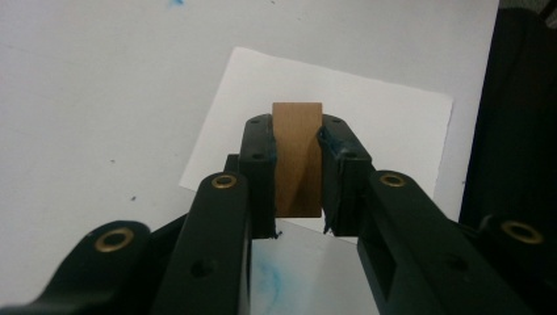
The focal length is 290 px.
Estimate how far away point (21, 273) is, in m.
0.17
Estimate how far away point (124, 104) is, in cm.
19.7
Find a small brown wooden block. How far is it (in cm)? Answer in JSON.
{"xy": [296, 116], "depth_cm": 9.5}
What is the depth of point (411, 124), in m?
0.17
